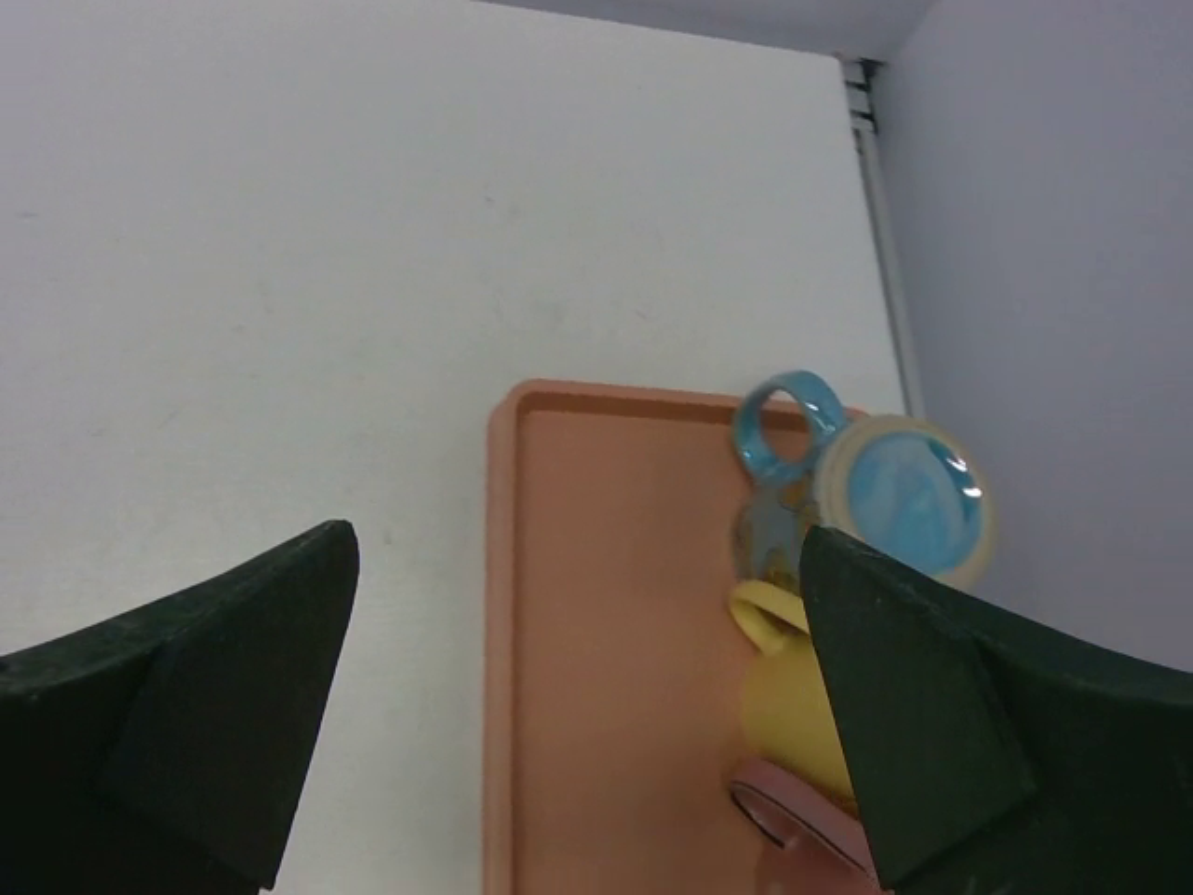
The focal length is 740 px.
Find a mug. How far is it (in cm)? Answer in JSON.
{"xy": [888, 480], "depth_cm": 31.1}
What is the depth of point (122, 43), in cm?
44.2
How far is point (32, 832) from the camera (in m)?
0.064
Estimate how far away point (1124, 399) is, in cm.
38.9
